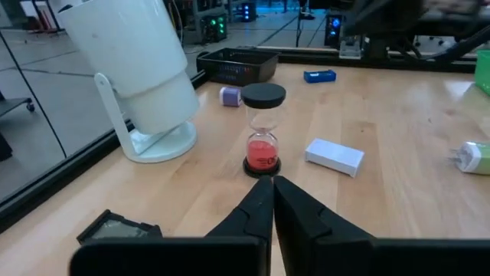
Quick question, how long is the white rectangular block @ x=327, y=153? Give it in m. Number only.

0.062

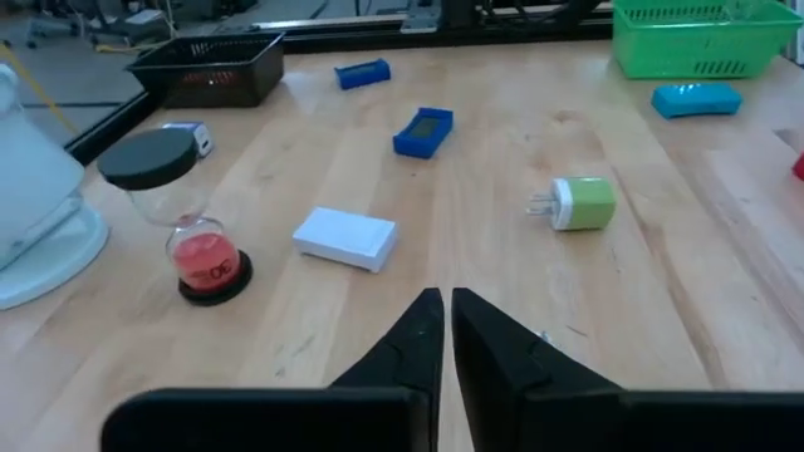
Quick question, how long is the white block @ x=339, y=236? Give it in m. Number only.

0.063

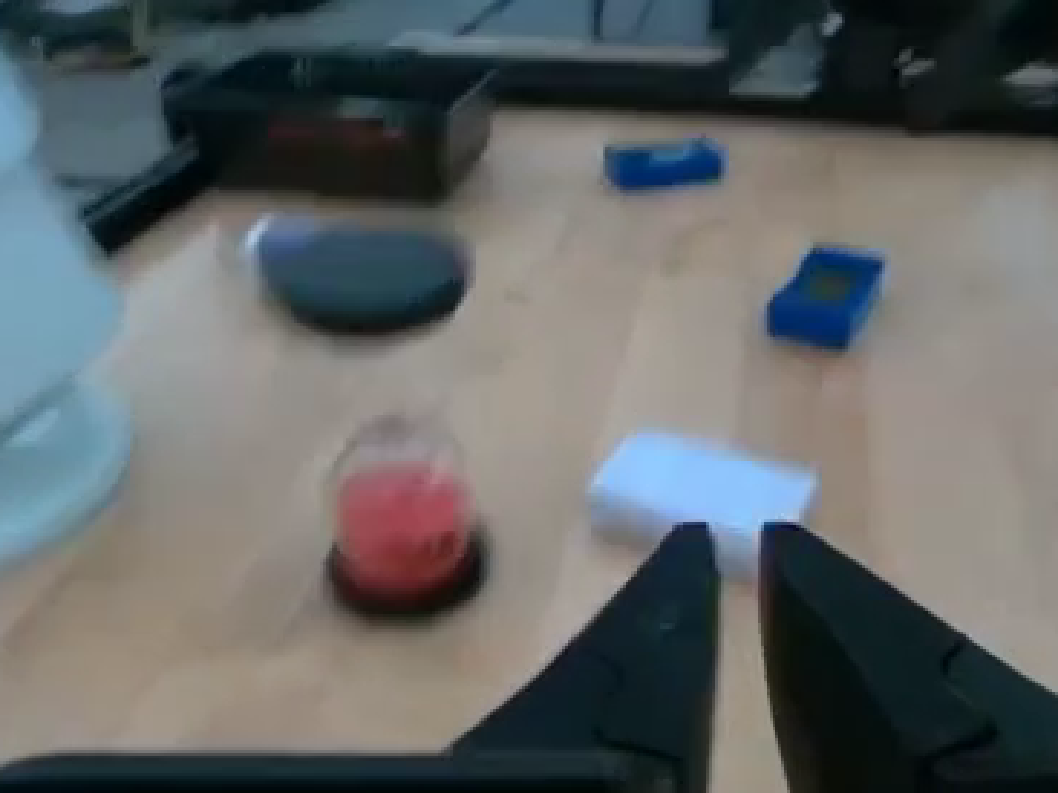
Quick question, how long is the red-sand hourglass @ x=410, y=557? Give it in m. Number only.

0.054

